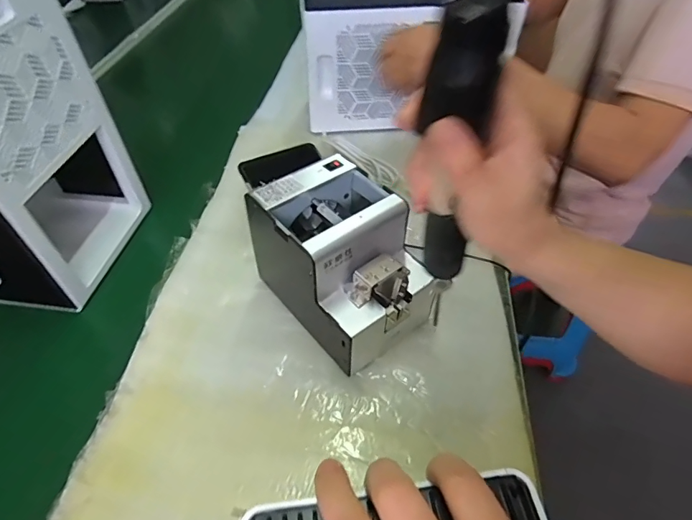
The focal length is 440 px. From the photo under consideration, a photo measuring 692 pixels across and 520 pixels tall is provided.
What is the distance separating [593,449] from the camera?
3.862 feet

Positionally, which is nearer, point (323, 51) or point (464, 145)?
point (464, 145)

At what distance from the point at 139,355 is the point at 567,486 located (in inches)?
46.22

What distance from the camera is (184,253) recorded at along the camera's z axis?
23.24 inches

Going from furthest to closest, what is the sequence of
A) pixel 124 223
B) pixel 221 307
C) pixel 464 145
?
1. pixel 124 223
2. pixel 221 307
3. pixel 464 145

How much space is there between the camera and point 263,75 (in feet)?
7.029

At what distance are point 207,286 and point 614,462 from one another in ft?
3.833

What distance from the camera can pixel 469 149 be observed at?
0.248 meters

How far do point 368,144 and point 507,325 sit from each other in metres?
0.452

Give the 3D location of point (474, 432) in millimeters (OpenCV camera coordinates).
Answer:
(128, 171, 440)

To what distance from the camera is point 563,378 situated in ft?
4.018

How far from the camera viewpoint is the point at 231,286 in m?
0.564

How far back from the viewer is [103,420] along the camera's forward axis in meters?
0.452

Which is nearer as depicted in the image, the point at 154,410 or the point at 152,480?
the point at 152,480

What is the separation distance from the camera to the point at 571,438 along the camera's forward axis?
3.945ft

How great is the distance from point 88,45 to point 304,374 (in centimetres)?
155.9

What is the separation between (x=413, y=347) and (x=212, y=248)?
30.2 cm

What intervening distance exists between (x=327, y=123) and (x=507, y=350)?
0.504 m

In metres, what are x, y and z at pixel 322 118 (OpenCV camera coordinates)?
(-0.042, -0.253, 0.787)

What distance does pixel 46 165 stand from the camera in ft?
1.596

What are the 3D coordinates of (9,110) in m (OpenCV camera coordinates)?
(-0.332, -0.148, 0.437)

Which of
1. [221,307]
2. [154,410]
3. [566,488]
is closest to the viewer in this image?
[154,410]

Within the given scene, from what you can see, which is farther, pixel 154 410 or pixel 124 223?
pixel 124 223
